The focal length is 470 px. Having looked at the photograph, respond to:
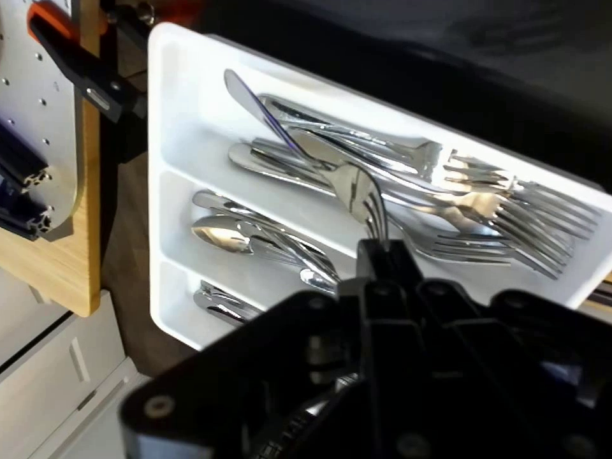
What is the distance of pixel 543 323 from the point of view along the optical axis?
11.3 cm

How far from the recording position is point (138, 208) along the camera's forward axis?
169.7 centimetres

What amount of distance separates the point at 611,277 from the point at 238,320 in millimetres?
302

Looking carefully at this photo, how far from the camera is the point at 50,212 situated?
0.470 m

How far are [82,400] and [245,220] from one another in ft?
7.216

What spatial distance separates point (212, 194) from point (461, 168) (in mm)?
198

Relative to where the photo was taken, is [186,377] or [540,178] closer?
[186,377]

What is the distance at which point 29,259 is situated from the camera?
1.839 feet

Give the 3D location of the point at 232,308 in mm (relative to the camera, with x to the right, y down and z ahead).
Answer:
(-70, 75, 445)

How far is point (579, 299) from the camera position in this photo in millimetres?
250

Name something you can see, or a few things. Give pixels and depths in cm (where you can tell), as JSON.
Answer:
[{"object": "fork", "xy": [353, 185]}, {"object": "white tray", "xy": [174, 90], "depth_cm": 30.4}]

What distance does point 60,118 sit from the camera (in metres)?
0.394

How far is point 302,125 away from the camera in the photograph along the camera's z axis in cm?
31.1

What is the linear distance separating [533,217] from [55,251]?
48.8cm

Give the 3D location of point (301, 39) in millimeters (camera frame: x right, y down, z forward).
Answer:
(-3, -115, 284)

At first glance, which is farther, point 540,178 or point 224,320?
point 224,320

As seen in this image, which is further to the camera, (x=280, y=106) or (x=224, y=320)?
(x=224, y=320)

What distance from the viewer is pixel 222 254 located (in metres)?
0.396
